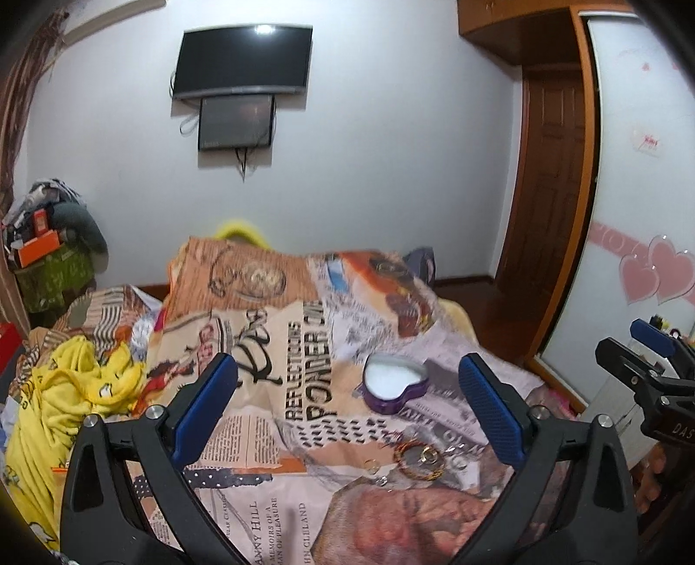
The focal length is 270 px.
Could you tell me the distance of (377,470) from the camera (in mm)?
245

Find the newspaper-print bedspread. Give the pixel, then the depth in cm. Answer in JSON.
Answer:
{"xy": [269, 439], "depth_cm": 25.0}

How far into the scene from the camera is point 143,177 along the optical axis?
1072mm

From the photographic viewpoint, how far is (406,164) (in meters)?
1.54

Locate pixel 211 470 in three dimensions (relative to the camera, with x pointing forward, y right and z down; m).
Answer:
(0.190, -0.136, 0.189)

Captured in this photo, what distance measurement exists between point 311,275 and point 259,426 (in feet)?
2.03

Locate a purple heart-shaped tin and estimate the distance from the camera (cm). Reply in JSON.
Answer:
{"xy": [395, 383], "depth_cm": 36.0}

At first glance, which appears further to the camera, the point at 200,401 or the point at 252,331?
the point at 252,331

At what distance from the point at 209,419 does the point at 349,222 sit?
1.57 metres

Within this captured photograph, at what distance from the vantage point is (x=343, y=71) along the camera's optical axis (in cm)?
118.0

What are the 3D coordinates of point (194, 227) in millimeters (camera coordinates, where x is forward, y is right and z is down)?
(1305, -862, -293)

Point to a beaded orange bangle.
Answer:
(420,462)

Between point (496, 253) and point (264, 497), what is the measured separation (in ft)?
7.90

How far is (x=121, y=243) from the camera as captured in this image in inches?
45.38

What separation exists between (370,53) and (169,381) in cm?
177.4

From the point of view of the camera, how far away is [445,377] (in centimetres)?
39.1

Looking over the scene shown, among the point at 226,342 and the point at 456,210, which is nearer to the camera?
the point at 226,342

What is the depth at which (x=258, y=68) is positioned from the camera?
988 millimetres

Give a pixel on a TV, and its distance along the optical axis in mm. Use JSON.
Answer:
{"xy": [243, 61], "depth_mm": 943}

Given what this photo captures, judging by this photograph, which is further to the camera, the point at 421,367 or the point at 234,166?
the point at 234,166

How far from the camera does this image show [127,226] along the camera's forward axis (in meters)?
1.13
